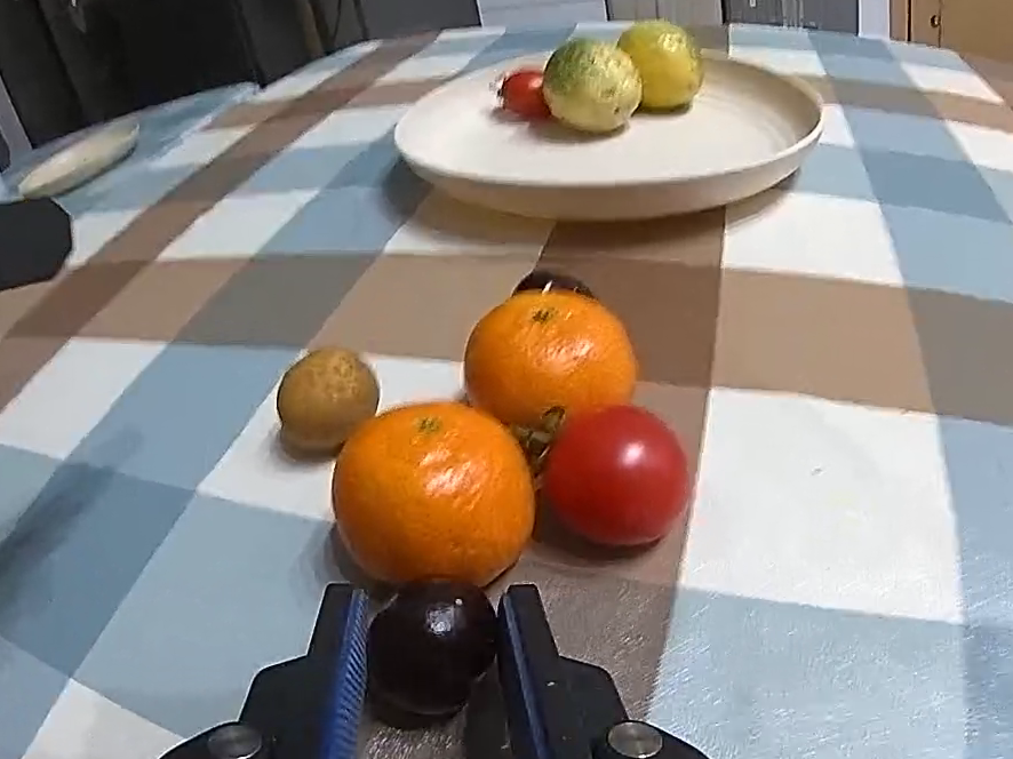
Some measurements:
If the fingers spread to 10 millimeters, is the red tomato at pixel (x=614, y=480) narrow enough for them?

No.

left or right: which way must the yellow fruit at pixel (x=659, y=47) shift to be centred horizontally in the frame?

Left.

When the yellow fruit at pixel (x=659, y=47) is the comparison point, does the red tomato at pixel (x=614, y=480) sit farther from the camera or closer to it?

Closer.

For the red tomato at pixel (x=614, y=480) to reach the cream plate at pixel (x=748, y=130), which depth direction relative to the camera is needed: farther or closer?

Farther.

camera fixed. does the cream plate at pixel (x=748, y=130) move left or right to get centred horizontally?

Left.

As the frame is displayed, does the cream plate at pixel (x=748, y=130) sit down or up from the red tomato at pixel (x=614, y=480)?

Up.

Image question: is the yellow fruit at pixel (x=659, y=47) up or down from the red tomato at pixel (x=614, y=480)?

Up.

